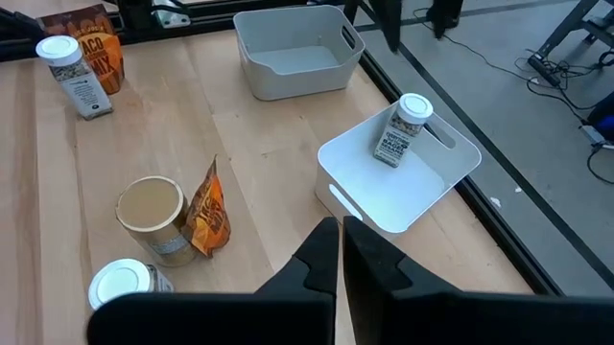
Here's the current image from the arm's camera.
Direction check: does moving the white-capped jar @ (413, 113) to the white cap @ (59, 49) mean going left or right in the image?
A. right B. left
=> B. left
To put the white cap @ (59, 49) at the white-capped jar, which way in the frame must it move? Choose up or down.
A. up B. down
=> B. down
